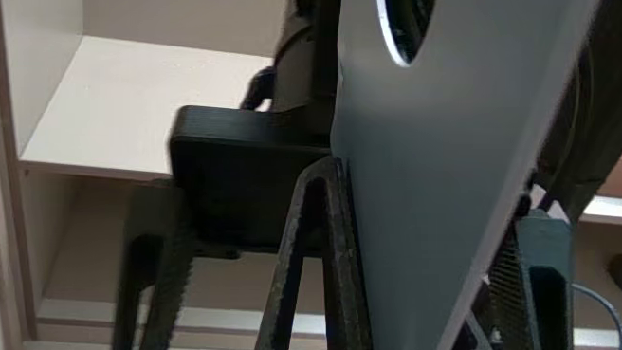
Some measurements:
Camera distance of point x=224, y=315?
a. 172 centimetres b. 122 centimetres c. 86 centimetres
b
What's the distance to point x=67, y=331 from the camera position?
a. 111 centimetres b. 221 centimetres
a
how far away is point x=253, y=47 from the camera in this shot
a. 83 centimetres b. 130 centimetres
b
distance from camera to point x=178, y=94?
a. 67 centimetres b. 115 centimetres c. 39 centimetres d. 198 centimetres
b
